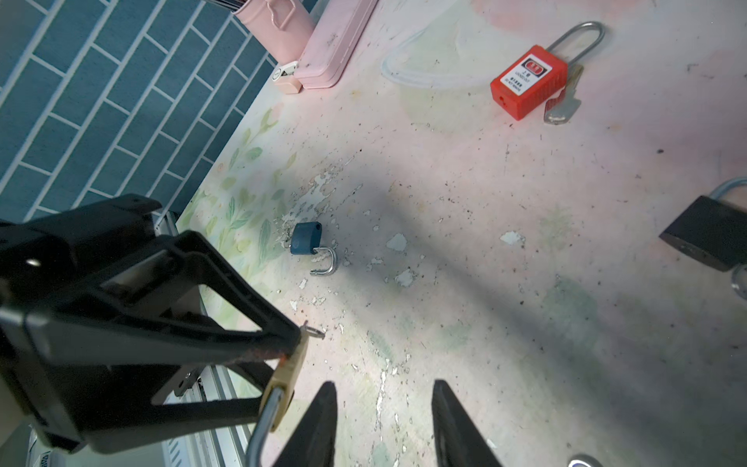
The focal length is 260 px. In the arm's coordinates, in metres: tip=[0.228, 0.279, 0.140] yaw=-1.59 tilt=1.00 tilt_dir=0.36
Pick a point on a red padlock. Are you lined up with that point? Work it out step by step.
Red padlock: at (535, 76)
Spot straight below the gripper: (464, 383)
Error right in the picture ~ 0.095 m
Error up in the picture ~ 0.216 m
Picture right, in the arm's axes = (cos(yaw), sin(yaw)) = (cos(-1.59), sin(-1.59)) = (-0.019, -1.000)
Picture up, in the arm's axes = (-sin(yaw), cos(yaw)) = (1.000, -0.019)
Move = error right * picture right + error up * picture up = 0.095 * (-0.019, -1.000) + 0.216 * (1.000, -0.019) = (0.214, -0.099) m
New position = tip + move = (0.228, 0.279) + (0.214, -0.099) = (0.442, 0.180) m
Length of the move = sqrt(0.214**2 + (-0.099)**2) = 0.236 m
Lined up (within 0.02 m)? 0.236 >= 0.02, so no
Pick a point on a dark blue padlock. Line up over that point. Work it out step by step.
Dark blue padlock: at (307, 230)
Spot straight below the gripper: (464, 383)
Error right in the picture ~ -0.158 m
Error up in the picture ~ 0.151 m
Picture right, in the arm's axes = (cos(yaw), sin(yaw)) = (cos(-1.59), sin(-1.59)) = (-0.019, -1.000)
Picture up, in the arm's axes = (-sin(yaw), cos(yaw)) = (1.000, -0.019)
Move = error right * picture right + error up * picture up = -0.158 * (-0.019, -1.000) + 0.151 * (1.000, -0.019) = (0.154, 0.155) m
New position = tip + move = (0.228, 0.279) + (0.154, 0.155) = (0.382, 0.434) m
Length of the move = sqrt(0.154**2 + 0.155**2) = 0.218 m
Lined up before the move (within 0.02 m)? 0.218 >= 0.02, so no
